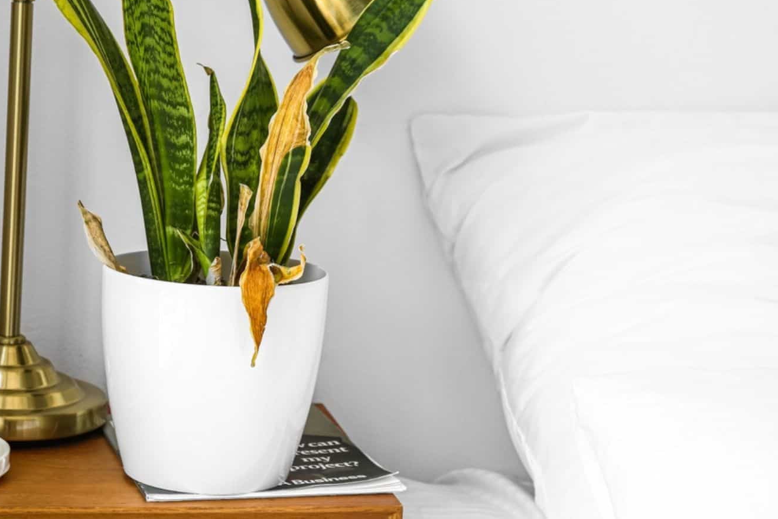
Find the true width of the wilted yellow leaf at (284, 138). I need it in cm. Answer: 3.2 centimeters
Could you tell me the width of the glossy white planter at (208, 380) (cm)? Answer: 18.6 centimeters
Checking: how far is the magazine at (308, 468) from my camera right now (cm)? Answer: 114.6 centimeters
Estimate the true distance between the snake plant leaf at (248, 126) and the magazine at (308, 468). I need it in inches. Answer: 10.7 inches
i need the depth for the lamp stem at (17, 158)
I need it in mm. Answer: 1220 millimeters
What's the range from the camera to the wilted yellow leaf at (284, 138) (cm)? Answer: 104.1 centimeters
